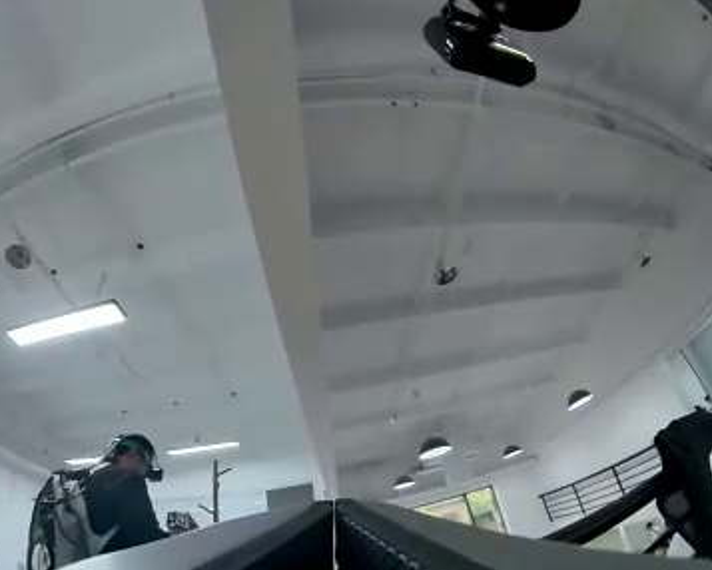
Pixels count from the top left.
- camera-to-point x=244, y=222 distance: 2.79 m.
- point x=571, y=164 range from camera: 2.97 m.
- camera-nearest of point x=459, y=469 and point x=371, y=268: Point x=371, y=268.
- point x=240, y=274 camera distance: 3.16 m.
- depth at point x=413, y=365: 5.02 m.
